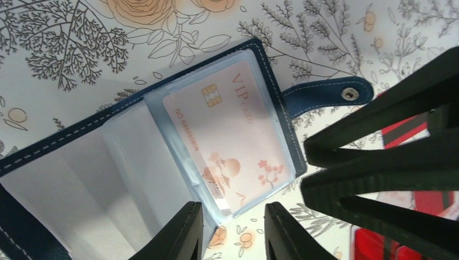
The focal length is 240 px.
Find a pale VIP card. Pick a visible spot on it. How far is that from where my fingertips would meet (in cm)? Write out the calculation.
Where the fingertips would meet: at (235, 214), depth ≈ 9.5 cm
Pale VIP card: at (218, 113), depth ≈ 13.9 cm
Forward = object depth - fingertip depth = 13.9 - 9.5 = 4.4 cm
Right of the fingertips ≈ -0.9 cm
Down from the fingertips ≈ -4.4 cm
Total distance = √(forward² + right² + down²) = √(4.4² + (-0.9)² + (-4.4)²) = 6.3 cm
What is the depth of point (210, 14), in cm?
13.7
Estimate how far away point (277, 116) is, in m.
0.158
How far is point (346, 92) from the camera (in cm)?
14.6
